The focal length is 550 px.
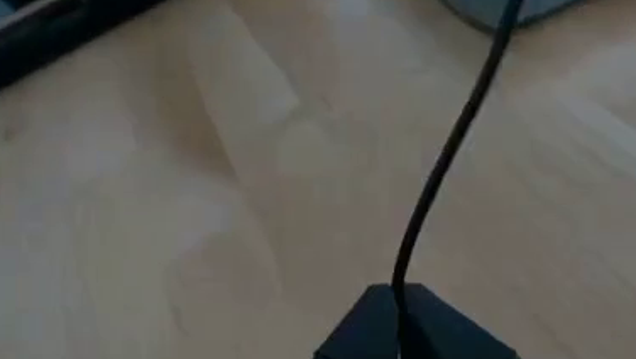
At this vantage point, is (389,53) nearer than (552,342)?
No

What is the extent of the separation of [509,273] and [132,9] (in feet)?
1.235

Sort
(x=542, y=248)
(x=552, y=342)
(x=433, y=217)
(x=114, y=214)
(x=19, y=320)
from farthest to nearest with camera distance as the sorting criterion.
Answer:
(x=114, y=214), (x=19, y=320), (x=433, y=217), (x=542, y=248), (x=552, y=342)

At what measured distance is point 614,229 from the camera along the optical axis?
15.8 centimetres

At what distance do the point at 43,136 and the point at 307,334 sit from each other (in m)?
0.254

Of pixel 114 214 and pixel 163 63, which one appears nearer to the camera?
pixel 114 214

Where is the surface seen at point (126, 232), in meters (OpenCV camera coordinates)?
(-0.085, 0.024, 0.246)

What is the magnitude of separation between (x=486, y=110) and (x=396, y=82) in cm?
5.0

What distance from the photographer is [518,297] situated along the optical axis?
15.4cm

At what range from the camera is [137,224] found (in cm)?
24.8

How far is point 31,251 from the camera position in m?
0.264

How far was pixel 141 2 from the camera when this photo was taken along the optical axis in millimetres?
437

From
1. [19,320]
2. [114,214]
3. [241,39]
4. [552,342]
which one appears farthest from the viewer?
[241,39]

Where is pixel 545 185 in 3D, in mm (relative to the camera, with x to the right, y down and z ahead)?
(76, 2, 179)

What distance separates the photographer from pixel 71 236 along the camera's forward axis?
0.261m

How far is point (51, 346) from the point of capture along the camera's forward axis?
212 mm

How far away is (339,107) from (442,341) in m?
0.187

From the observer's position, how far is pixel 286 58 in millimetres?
305

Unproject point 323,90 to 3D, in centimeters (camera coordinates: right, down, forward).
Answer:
(0.3, -4.3, 26.9)

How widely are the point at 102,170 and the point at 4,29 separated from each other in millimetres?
257

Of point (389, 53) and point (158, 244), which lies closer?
point (158, 244)

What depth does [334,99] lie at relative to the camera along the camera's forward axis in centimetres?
26.1
